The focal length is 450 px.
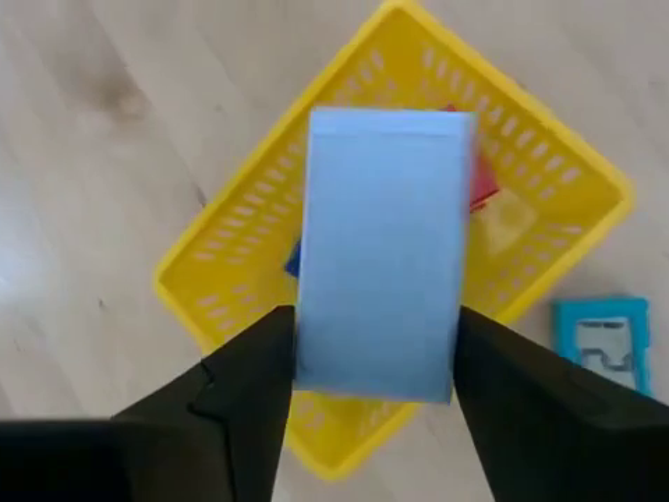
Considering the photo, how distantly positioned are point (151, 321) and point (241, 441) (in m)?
0.213

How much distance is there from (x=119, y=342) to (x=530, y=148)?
0.239 metres

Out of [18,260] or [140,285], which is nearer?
[140,285]

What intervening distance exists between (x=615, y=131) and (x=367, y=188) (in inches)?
6.39

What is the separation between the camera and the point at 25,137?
279 mm

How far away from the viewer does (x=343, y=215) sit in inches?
3.64

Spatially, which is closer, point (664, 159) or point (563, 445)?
point (563, 445)

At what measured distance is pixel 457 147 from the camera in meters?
0.089

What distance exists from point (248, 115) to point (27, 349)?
20.3cm

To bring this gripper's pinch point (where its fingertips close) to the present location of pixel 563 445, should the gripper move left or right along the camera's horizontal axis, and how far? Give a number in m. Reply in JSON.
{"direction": "right", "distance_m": 0.021}

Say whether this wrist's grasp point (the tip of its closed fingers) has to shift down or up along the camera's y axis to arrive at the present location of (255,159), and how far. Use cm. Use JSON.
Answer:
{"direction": "up", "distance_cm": 5.3}

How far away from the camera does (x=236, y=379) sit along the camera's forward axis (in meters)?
0.069

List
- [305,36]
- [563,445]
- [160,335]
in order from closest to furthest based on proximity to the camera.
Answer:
[563,445] → [305,36] → [160,335]

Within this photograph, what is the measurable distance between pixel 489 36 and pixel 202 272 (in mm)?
173

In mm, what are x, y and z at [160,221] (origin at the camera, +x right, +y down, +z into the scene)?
(-98, -17, 255)

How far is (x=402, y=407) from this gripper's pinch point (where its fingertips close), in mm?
69

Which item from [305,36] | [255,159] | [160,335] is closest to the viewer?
[255,159]

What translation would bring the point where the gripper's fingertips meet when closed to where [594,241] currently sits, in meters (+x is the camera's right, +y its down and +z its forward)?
(0.074, -0.021, 0.037)

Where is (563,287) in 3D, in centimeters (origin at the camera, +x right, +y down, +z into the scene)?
(10.3, 1.7, 20.3)

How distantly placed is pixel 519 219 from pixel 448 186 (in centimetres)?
13.1

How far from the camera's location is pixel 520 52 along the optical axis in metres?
0.206

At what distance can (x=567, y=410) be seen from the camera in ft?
0.197

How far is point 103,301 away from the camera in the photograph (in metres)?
0.265

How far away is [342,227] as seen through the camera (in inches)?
3.66

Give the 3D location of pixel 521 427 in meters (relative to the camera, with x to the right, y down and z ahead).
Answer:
(0.030, 0.028, 0.072)

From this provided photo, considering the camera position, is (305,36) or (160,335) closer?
(305,36)

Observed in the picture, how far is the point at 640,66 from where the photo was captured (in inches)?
7.64
